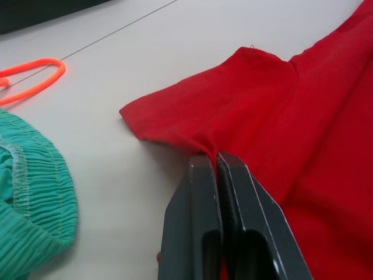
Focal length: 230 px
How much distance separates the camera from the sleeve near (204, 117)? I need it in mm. Approx. 132 mm.
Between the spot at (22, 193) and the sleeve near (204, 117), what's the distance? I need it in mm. Approx. 98 mm.
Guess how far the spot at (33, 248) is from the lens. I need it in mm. Approx. 93 mm.
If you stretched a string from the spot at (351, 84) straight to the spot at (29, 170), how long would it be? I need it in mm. Approx. 208 mm.
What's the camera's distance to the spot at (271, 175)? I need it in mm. Approx. 103 mm.
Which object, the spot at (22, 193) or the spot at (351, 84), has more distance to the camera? The spot at (351, 84).
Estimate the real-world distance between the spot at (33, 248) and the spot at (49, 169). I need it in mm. Approx. 42 mm.
